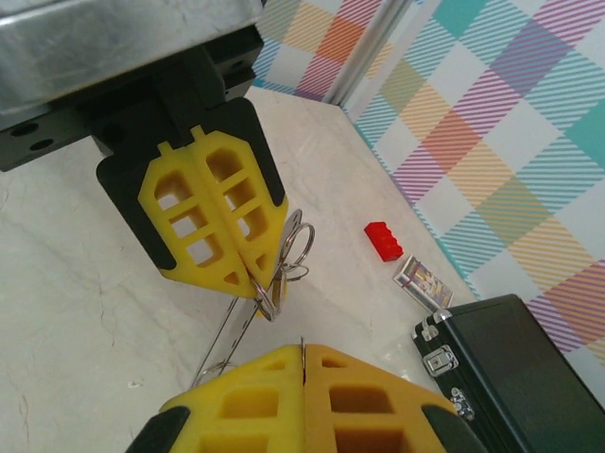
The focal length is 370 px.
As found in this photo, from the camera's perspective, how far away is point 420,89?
0.750 m

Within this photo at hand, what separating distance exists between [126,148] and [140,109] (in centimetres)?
1.2

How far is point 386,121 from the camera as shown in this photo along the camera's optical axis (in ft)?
2.684

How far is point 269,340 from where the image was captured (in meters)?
0.387

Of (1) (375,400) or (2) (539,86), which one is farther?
(2) (539,86)

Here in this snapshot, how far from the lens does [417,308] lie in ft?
1.754

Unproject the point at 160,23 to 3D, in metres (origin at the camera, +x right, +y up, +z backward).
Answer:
(-0.019, 0.029, -0.052)

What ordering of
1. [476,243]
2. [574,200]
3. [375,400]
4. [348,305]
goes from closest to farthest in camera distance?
[375,400] < [348,305] < [574,200] < [476,243]

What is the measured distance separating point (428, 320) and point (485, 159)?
1.125 feet

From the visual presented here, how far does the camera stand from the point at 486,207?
25.46 inches

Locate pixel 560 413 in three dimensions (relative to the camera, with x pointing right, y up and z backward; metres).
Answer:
(0.304, -0.216, -0.427)

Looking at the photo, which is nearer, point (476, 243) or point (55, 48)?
point (55, 48)

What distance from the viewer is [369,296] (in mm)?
501

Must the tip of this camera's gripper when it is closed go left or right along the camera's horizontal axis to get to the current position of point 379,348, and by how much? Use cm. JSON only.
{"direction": "right", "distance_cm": 9.7}

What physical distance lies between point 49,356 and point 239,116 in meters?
0.276

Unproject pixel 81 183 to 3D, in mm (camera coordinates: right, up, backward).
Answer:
(-234, 48, -399)

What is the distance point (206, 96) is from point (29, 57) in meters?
0.064

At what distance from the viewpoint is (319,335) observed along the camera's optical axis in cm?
42.0

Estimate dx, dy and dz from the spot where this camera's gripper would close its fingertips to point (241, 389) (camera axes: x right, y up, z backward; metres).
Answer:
(-0.012, 0.004, 0.021)

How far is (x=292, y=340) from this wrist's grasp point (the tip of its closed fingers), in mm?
319

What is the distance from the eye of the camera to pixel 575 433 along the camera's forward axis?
0.418m

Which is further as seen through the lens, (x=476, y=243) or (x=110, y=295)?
(x=476, y=243)

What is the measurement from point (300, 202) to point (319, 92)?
0.447 meters

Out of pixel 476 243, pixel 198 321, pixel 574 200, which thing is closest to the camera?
pixel 198 321

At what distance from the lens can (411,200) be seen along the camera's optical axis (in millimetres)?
768

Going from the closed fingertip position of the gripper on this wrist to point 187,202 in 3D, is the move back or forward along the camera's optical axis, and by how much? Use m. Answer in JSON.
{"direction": "forward", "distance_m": 0.025}

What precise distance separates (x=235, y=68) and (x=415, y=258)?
492 mm
